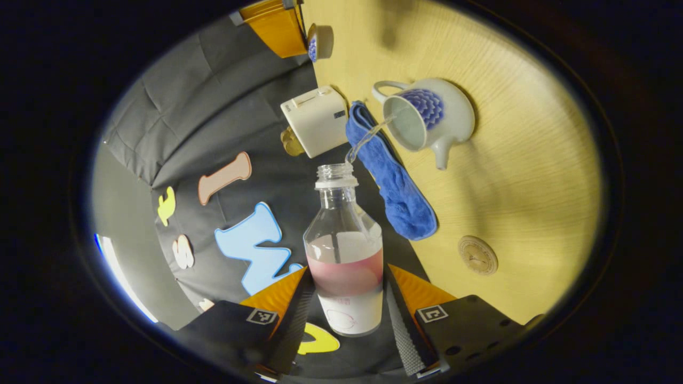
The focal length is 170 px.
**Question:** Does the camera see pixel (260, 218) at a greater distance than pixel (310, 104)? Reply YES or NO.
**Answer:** YES.

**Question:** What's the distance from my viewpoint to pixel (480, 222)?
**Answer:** 0.177 meters.

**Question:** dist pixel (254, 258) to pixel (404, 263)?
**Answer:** 0.498 meters.

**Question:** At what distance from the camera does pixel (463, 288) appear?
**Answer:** 0.268 meters.

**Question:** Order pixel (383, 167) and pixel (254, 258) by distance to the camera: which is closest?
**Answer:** Pixel (383, 167).

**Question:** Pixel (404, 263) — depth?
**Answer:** 0.488 meters.

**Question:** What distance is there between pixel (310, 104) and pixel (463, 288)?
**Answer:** 0.607 meters.

